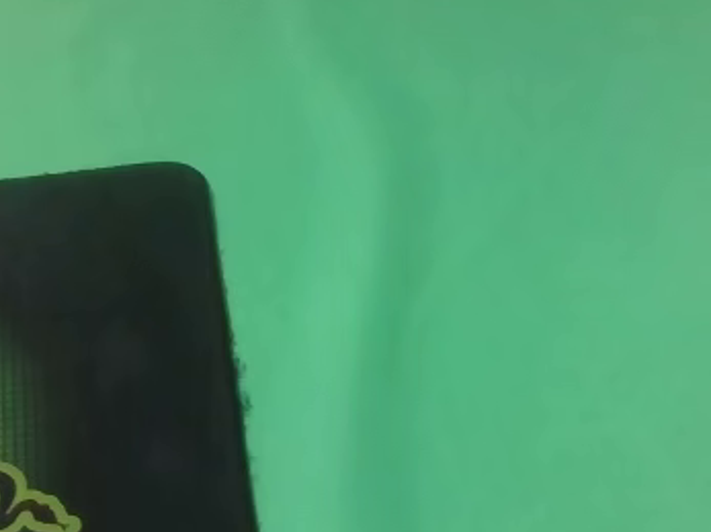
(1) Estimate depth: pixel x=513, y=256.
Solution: 485 mm.
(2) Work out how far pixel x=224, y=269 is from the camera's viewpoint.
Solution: 476 mm.
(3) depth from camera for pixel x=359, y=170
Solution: 515 mm.
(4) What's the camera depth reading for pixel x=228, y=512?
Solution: 404 mm.
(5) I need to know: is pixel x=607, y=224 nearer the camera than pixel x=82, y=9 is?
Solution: Yes.
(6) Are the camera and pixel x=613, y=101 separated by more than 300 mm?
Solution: Yes.
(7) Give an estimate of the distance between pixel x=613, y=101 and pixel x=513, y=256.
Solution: 105 mm.
